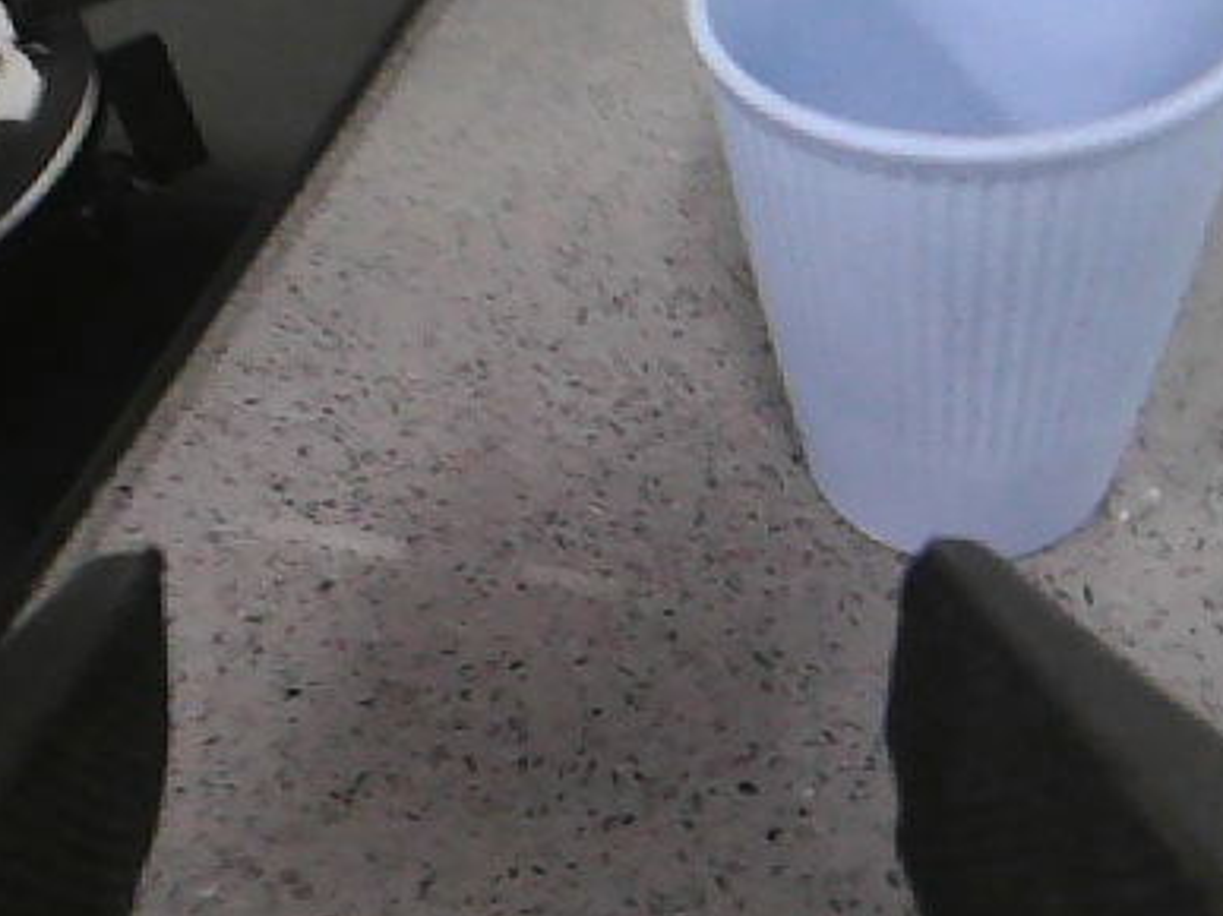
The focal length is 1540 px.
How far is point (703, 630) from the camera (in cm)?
27.3
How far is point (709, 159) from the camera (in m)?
0.369
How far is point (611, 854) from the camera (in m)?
0.246
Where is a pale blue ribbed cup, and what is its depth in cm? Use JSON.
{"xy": [984, 42], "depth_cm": 26.9}
